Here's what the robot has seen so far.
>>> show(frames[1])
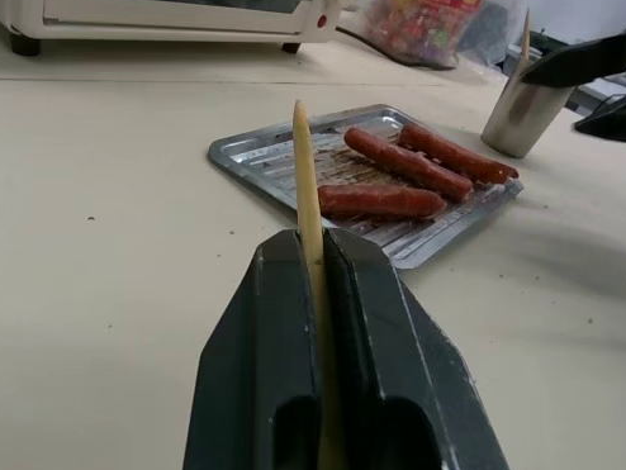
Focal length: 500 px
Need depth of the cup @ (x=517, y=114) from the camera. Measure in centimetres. 47.8 centimetres.
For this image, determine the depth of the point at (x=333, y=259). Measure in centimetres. 8.2 centimetres.
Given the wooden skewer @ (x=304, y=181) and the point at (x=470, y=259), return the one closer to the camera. The wooden skewer @ (x=304, y=181).
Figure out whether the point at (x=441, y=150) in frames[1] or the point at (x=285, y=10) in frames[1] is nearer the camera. The point at (x=441, y=150) in frames[1].
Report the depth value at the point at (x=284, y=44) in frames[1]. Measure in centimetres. 52.6 centimetres.
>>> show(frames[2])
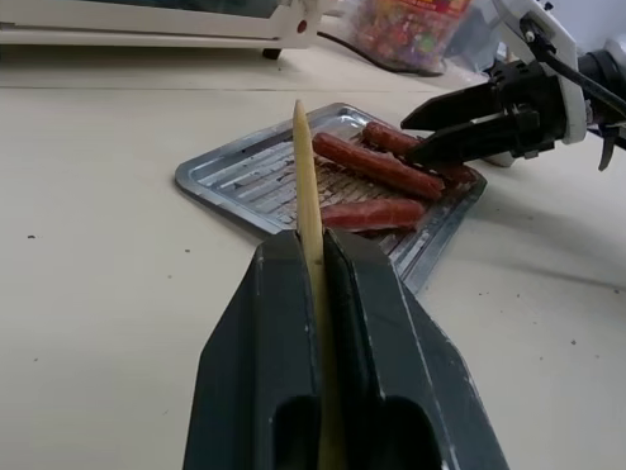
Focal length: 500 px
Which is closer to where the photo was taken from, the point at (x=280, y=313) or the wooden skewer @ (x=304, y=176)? The point at (x=280, y=313).
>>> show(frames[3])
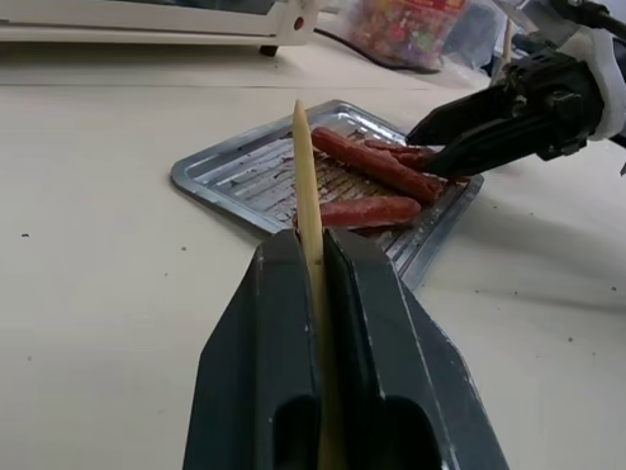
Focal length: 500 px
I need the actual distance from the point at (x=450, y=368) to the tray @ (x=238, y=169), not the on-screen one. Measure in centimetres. 24.5 centimetres.
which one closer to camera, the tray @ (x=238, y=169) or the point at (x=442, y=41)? The tray @ (x=238, y=169).
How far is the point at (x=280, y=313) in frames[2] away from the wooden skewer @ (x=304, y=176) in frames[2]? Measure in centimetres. 5.1 centimetres.
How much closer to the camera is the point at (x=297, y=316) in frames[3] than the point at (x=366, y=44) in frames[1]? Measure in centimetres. 62.9 centimetres.
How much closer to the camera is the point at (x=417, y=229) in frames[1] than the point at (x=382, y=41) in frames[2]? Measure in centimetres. 36.5 centimetres.
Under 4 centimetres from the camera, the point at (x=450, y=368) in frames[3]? Nope.
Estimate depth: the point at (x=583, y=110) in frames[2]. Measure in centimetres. 33.2 centimetres.
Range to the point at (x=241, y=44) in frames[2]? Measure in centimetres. 43.3 centimetres.
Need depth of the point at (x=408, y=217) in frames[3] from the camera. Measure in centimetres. 28.5 centimetres.
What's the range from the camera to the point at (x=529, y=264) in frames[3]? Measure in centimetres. 33.7 centimetres.
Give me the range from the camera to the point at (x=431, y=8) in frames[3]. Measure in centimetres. 63.7 centimetres.
